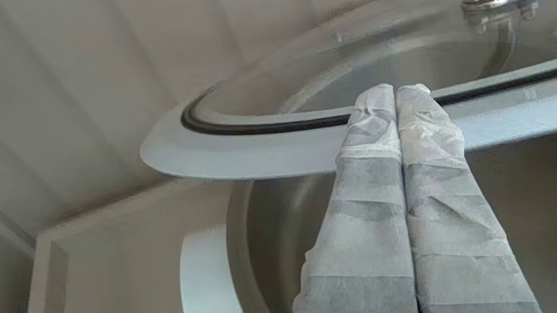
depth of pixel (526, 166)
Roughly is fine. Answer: 0.40 meters, roughly.
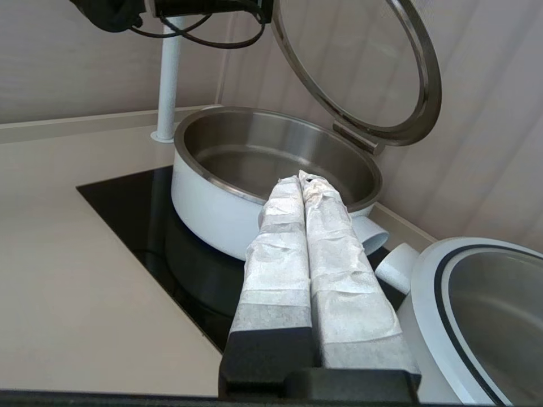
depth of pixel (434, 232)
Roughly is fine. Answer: 0.64 meters, roughly.
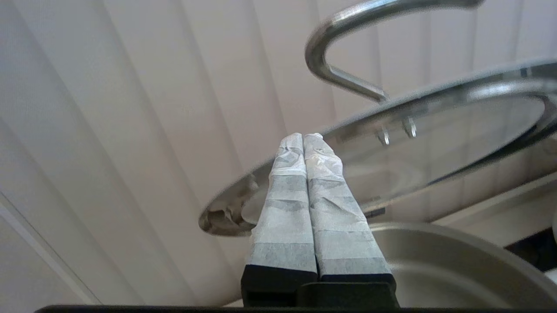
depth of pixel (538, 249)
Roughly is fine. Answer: 0.45 meters, roughly.
